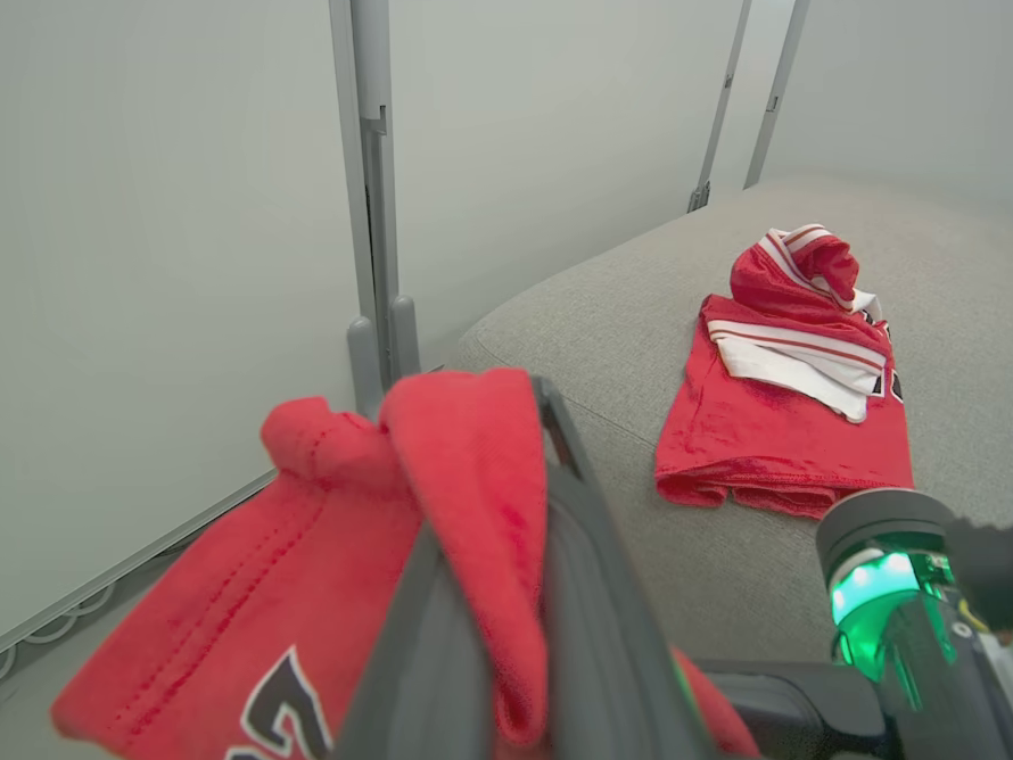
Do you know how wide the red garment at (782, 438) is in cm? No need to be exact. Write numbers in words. seventeen centimetres
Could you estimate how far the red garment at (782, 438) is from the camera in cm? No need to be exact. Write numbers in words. forty centimetres
